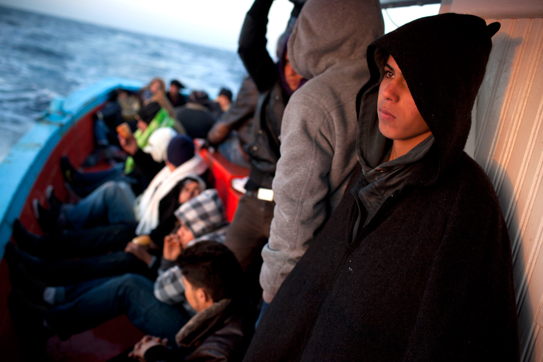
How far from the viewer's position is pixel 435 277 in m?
0.65

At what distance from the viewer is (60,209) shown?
282 cm

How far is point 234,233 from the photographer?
172 cm

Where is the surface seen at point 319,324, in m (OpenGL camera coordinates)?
(0.12, -0.37, -0.89)

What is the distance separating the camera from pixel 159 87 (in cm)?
512

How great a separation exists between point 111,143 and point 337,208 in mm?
4955

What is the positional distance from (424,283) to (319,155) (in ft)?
1.60

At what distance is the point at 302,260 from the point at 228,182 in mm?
1695

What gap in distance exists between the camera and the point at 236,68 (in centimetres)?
3066

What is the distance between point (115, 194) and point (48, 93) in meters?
9.29

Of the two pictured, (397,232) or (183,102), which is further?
(183,102)

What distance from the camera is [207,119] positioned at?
4.64 metres

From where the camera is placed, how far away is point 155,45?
3766cm

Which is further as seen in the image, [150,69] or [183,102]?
[150,69]

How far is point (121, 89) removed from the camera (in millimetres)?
5582

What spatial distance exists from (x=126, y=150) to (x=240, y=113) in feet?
3.61

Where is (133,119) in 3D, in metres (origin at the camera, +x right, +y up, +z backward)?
(-2.18, 0.97, -5.42)

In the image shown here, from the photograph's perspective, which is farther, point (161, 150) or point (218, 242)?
point (161, 150)

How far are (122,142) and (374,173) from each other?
2574 mm

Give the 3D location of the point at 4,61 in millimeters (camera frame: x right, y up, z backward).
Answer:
(-10723, 4793, -13789)

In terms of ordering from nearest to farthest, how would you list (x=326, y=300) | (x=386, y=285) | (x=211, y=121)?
(x=386, y=285), (x=326, y=300), (x=211, y=121)

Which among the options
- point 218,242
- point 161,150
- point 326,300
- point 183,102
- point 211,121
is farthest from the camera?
point 183,102

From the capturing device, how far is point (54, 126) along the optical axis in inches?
138
